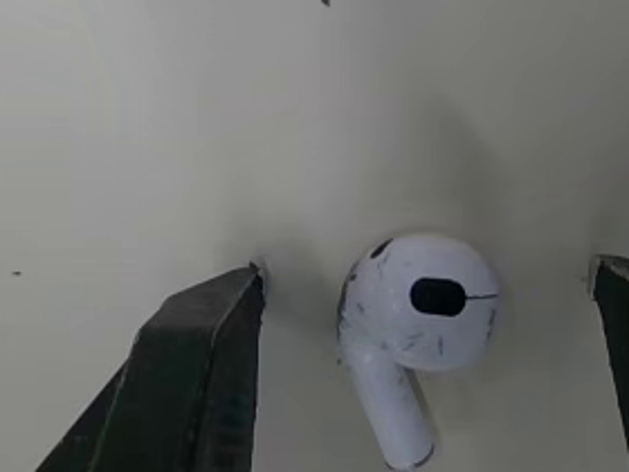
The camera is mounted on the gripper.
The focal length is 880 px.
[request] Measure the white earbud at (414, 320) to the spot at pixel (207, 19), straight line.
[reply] 4 centimeters
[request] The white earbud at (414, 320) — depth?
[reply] 10 centimeters
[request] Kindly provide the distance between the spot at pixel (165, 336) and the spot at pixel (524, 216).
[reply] 4 centimeters
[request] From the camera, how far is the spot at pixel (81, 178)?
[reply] 10 centimeters
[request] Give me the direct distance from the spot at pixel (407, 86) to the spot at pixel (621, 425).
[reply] 5 centimeters
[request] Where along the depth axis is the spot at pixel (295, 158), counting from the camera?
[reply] 10 centimeters
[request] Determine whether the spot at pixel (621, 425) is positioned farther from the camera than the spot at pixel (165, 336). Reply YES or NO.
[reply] YES
